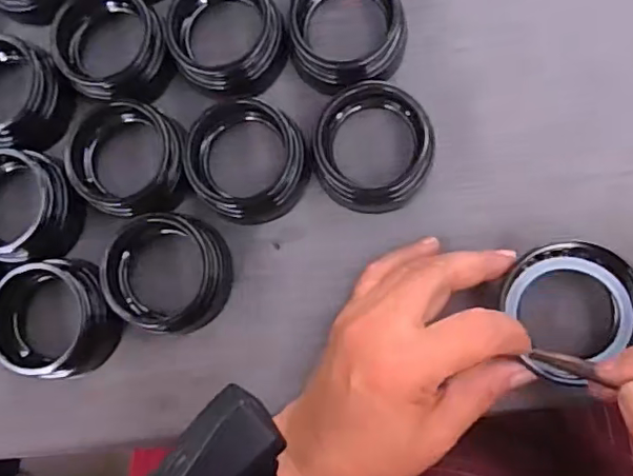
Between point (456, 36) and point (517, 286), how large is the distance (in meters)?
0.150

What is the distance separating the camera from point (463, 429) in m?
0.276

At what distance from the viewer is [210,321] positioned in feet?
1.103

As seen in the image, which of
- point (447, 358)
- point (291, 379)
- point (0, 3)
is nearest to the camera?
point (447, 358)

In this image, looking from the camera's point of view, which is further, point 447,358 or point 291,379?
point 291,379

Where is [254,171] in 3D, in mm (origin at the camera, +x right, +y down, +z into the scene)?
(-36, -39, 346)

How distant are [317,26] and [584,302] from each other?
0.218 metres

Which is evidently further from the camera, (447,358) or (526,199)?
(526,199)

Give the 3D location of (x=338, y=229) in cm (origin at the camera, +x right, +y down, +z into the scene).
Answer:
(1.2, -0.5, 33.6)

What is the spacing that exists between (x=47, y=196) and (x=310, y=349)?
171mm

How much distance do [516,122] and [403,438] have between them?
7.29 inches

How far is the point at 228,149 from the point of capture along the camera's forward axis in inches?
13.64

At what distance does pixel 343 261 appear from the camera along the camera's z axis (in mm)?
334

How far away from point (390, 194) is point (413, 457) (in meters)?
0.138

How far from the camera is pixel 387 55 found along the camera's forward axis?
13.28 inches

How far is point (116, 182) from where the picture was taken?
13.78 inches

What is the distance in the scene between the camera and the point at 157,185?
1.143ft

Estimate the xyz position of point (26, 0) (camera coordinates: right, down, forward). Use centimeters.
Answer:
(-18.0, -14.7, 37.0)

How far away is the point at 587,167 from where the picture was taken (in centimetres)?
32.9

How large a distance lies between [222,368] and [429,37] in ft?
0.731

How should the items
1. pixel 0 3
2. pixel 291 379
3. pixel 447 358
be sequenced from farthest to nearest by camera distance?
pixel 0 3 → pixel 291 379 → pixel 447 358

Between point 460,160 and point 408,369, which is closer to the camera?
point 408,369

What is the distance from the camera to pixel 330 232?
0.336 metres
